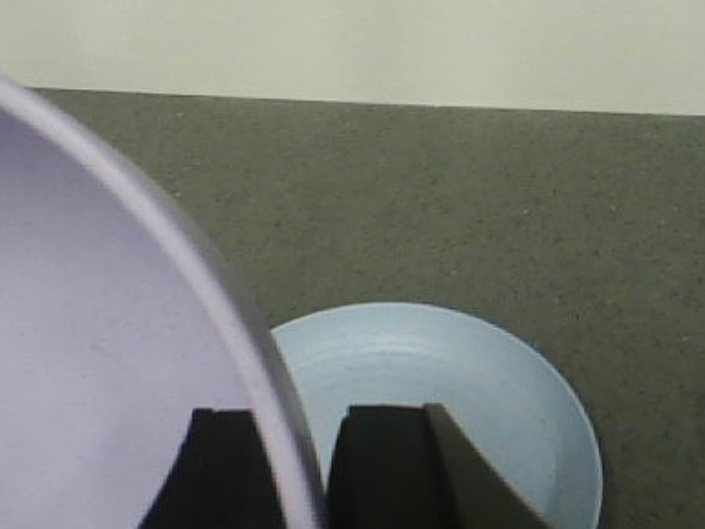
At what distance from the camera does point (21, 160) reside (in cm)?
13.0

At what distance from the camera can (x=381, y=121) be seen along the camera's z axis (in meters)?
0.759

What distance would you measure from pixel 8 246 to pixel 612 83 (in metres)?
0.646

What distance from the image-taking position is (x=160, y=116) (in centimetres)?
81.1

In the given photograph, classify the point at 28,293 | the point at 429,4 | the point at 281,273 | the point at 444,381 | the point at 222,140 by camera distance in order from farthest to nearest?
the point at 222,140
the point at 429,4
the point at 281,273
the point at 444,381
the point at 28,293

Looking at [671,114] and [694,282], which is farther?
[671,114]

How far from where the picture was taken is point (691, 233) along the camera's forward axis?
0.611 meters

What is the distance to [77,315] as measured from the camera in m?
0.146

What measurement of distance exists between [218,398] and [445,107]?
0.654 m

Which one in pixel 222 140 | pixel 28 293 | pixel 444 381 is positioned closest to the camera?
pixel 28 293

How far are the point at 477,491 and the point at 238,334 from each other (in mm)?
29

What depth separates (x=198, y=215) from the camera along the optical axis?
0.681 metres

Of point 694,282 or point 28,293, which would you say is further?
point 694,282

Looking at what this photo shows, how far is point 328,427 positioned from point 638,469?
0.160m

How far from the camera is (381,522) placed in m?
0.094

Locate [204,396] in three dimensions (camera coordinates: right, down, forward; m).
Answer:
(-0.023, 0.020, 0.140)

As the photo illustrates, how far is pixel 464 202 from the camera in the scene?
662mm

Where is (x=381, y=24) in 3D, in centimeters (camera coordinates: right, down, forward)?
(2.4, -19.7, 73.7)

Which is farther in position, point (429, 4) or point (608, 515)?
point (429, 4)

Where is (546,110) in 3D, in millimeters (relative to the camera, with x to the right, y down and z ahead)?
(159, -126, 744)

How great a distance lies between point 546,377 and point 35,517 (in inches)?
14.64

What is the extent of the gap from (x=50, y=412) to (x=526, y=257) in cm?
48.8

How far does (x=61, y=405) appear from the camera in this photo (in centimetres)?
15.2
